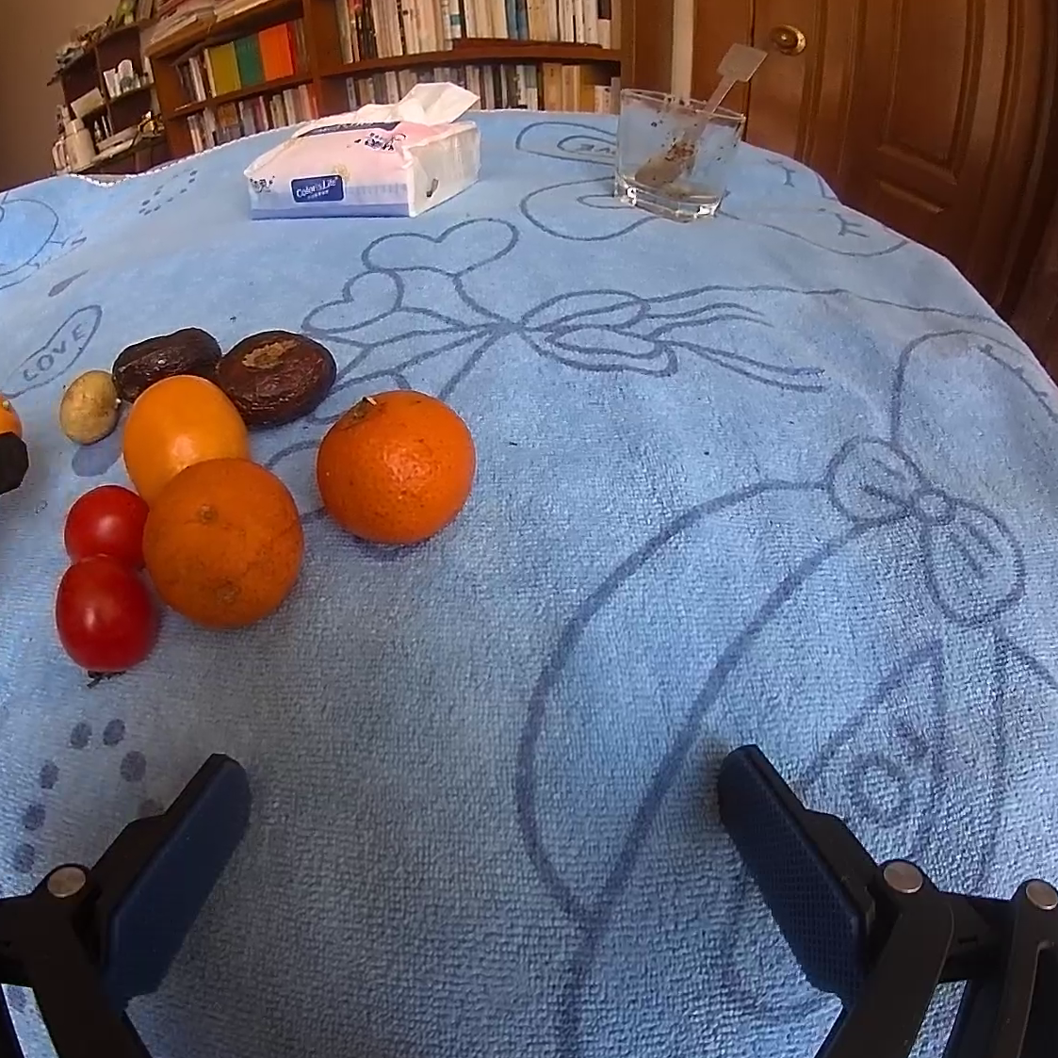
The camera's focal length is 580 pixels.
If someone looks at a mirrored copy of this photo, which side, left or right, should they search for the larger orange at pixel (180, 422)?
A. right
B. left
A
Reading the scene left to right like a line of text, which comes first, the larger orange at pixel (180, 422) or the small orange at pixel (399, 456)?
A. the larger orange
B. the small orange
A
